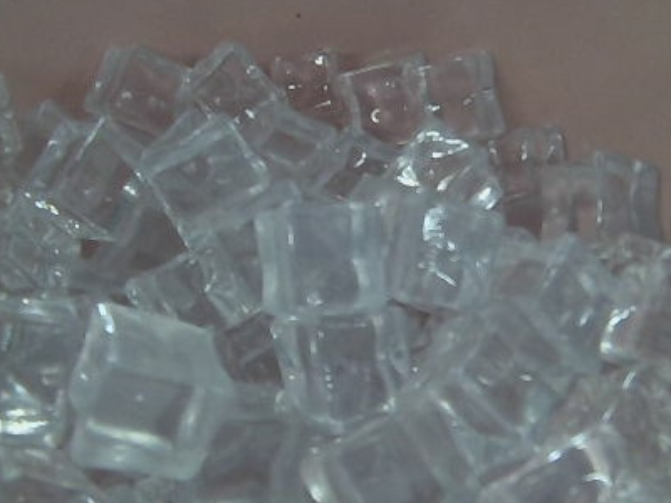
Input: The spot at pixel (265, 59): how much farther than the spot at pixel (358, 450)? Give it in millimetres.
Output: 90 mm
